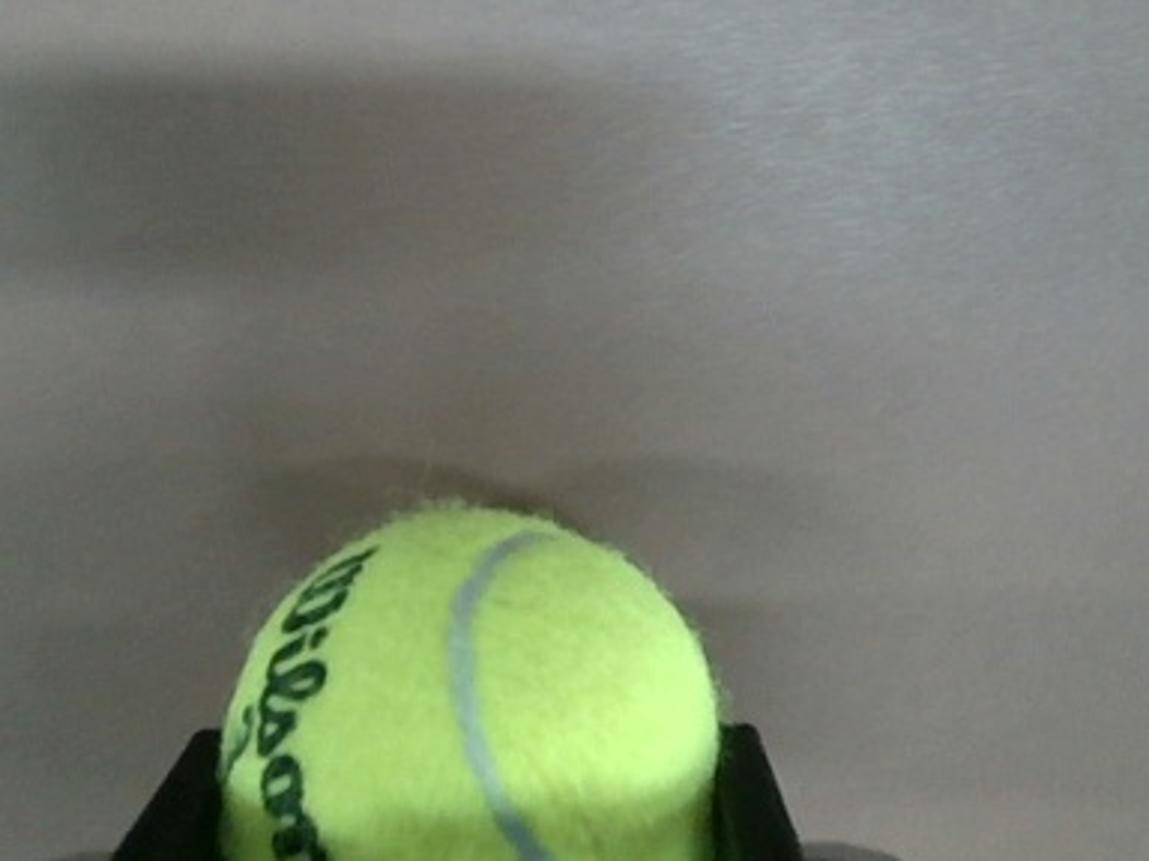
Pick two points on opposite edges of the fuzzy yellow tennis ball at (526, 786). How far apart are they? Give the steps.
True size ≈ 5.5 cm
Endpoints: (225, 786), (710, 786)
Size in the image = 710 - 225 = 485 px
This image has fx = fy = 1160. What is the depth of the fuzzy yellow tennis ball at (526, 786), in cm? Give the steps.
Distance = focal length * true size / size in the image = 1160 * 5.5 / 485 = 13.2 cm
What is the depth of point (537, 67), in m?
0.162
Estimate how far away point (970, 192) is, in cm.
16.7
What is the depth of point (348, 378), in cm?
16.8
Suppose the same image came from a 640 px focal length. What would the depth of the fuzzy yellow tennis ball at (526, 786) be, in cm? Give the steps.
Distance = focal length * true size / size in the image = 640 * 5.5 / 485 = 7.3 cm
